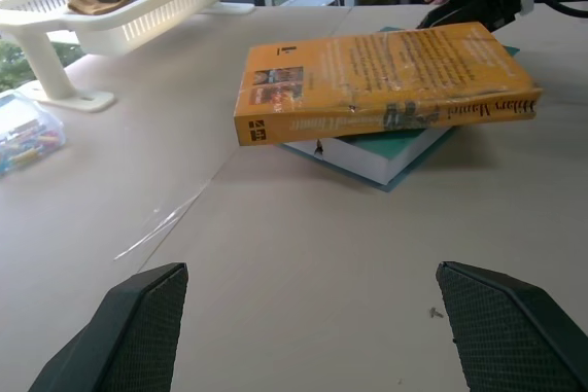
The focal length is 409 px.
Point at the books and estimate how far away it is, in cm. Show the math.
Location: (385, 82)
Opposite edges: (238, 96), (523, 68)
Apparent size = √((523 − 238)² + (96 − 68)²) = 286 px
Physical size ≈ 22.3 cm
Depth = focal length × physical size / apparent size = 409 × 22.3 / 286 = 31.9 cm
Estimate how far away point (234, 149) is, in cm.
37.5
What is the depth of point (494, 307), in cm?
7.9
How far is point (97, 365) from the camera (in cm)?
6.1
